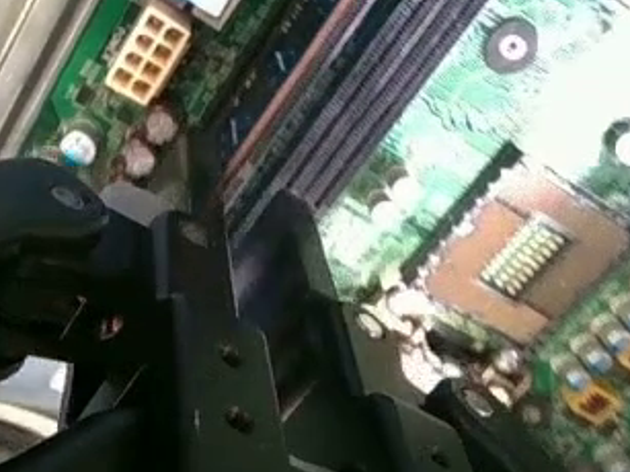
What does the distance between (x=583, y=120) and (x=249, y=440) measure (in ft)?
0.46

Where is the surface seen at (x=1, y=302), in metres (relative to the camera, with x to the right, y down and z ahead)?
(-0.038, 0.008, 0.095)

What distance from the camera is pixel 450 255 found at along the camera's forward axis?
8.09 inches

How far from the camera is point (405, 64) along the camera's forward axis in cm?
17.5

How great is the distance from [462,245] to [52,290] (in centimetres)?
12.6

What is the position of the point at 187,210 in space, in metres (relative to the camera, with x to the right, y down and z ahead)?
(-0.022, -0.004, 0.140)

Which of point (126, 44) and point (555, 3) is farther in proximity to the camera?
point (555, 3)

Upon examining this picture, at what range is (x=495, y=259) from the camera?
0.21 metres

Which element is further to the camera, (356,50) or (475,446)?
(356,50)

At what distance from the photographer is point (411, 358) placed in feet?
0.70

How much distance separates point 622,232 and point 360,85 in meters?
0.08

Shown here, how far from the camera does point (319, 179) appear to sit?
185mm

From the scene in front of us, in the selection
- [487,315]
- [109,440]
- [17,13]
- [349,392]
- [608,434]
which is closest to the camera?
[109,440]

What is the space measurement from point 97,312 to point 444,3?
103 mm

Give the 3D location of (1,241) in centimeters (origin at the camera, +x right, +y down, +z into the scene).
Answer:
(-3.6, 0.1, 9.0)

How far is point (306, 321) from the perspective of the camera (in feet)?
0.39

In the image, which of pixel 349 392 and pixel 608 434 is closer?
pixel 349 392

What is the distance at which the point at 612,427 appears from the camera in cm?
24.2

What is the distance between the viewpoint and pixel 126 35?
164mm

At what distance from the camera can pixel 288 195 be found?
155 millimetres

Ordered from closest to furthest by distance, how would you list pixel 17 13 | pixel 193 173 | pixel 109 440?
1. pixel 109 440
2. pixel 193 173
3. pixel 17 13

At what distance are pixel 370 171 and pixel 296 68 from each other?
0.178 feet

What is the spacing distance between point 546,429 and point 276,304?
0.14m
